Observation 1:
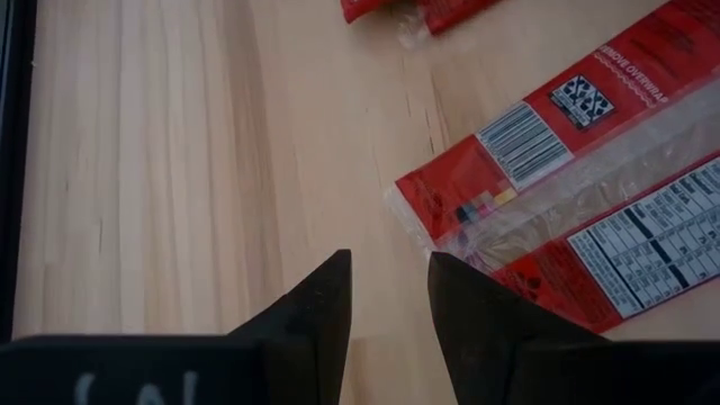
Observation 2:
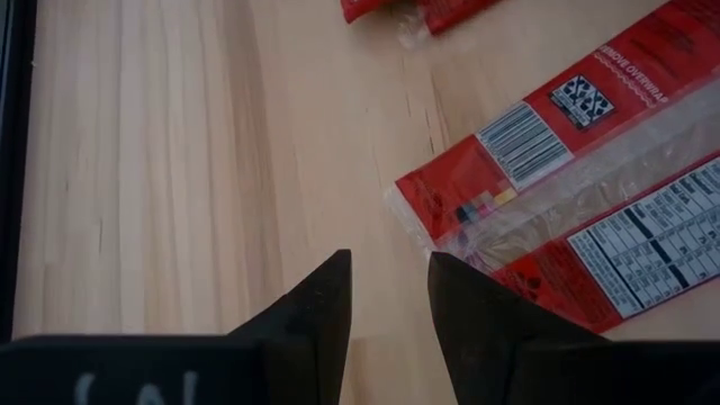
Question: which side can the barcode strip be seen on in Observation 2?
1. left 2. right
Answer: 2.

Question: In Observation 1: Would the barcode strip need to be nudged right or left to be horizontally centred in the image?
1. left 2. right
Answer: 1.

